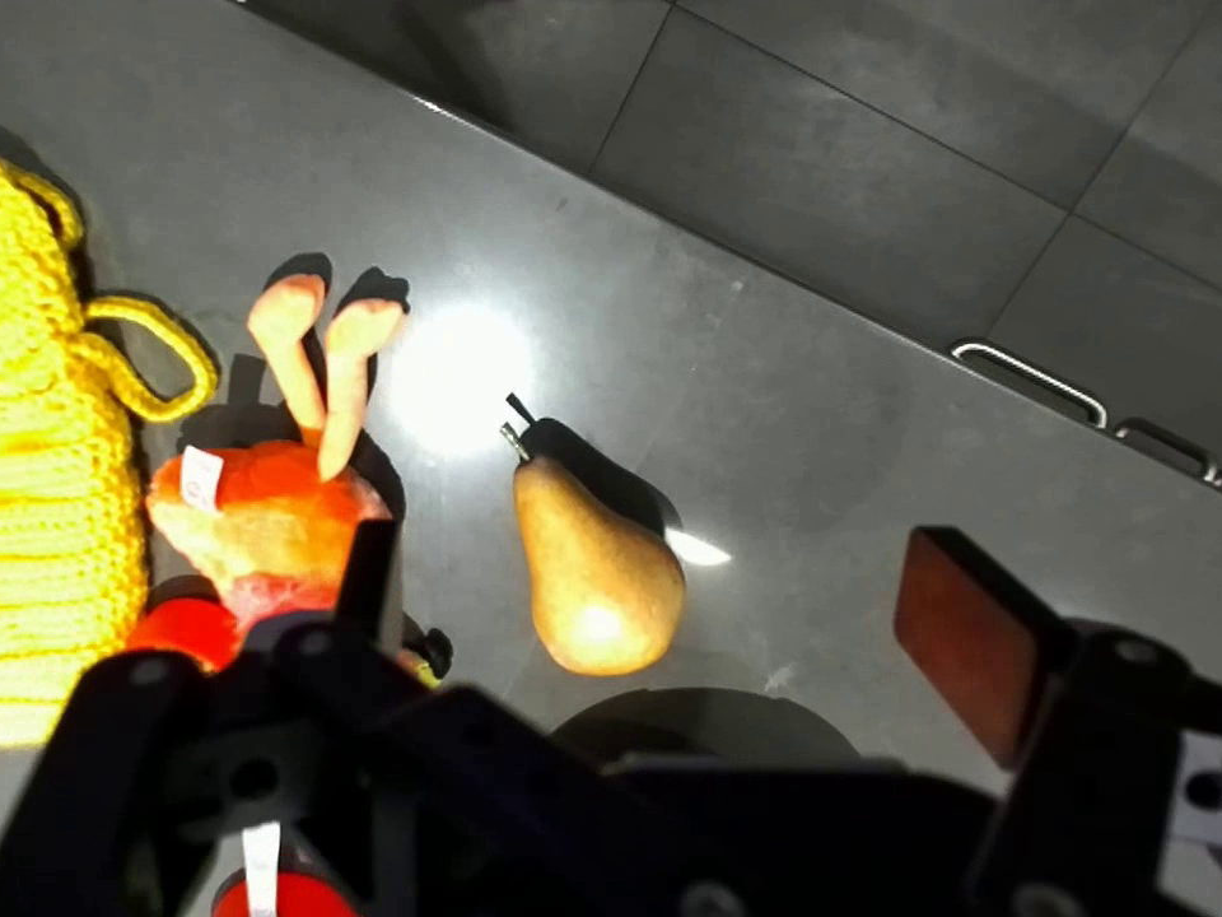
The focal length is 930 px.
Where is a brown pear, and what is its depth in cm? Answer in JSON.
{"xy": [605, 571], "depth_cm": 38.3}
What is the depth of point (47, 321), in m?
0.387
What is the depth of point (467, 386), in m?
0.417
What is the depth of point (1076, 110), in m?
1.231
